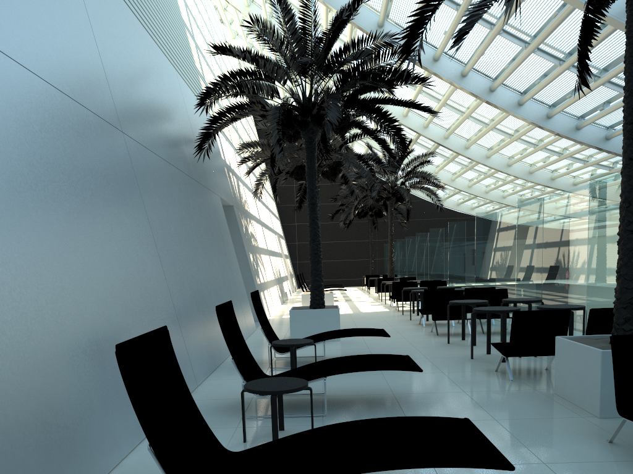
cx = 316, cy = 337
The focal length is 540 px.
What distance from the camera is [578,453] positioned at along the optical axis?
4178 millimetres

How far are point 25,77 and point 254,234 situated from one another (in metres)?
13.9

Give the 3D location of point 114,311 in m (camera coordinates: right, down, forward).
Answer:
(-1.86, -0.24, 4.96)

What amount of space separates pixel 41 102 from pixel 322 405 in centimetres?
385

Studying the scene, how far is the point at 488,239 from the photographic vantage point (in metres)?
13.2

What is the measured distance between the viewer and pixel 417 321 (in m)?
13.8

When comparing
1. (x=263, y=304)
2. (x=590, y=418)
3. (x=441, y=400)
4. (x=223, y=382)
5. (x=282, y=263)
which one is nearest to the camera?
(x=590, y=418)

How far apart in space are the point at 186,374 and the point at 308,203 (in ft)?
18.2

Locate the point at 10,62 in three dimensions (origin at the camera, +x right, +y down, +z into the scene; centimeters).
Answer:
(-238, -215, 420)

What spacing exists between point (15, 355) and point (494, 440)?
3.64m

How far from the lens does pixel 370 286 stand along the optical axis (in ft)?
90.6

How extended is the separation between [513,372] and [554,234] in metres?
3.94

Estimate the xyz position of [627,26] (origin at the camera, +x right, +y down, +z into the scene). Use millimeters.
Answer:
(2991, -2999, 5190)

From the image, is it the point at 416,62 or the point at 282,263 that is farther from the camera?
the point at 282,263

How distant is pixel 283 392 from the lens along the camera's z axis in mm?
4398

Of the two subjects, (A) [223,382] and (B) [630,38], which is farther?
(A) [223,382]

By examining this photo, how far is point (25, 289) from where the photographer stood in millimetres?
3594

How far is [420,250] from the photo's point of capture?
2165 centimetres

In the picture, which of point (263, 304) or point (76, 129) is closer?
point (76, 129)

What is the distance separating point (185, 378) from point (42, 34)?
377 centimetres

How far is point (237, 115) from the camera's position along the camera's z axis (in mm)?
10170

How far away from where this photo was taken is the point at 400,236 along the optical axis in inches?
1387

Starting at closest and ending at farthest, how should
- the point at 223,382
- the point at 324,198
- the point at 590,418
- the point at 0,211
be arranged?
the point at 0,211 < the point at 590,418 < the point at 223,382 < the point at 324,198
